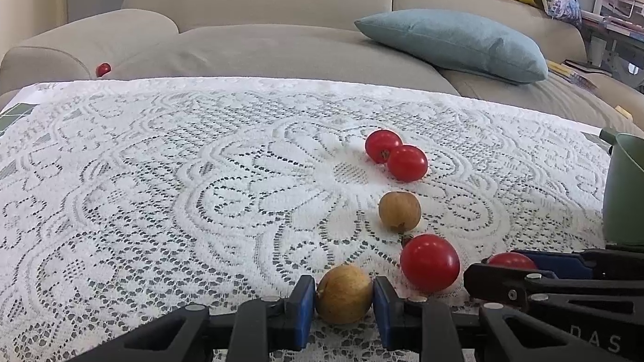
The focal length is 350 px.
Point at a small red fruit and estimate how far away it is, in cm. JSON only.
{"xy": [103, 69], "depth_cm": 54.7}
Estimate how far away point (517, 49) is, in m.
0.639
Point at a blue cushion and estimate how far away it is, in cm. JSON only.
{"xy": [452, 41], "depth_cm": 68.0}
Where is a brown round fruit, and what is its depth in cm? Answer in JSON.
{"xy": [344, 300], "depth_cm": 13.9}
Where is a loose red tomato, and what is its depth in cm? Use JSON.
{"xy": [430, 263], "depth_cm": 16.8}
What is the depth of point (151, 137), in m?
0.291
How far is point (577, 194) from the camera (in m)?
0.307
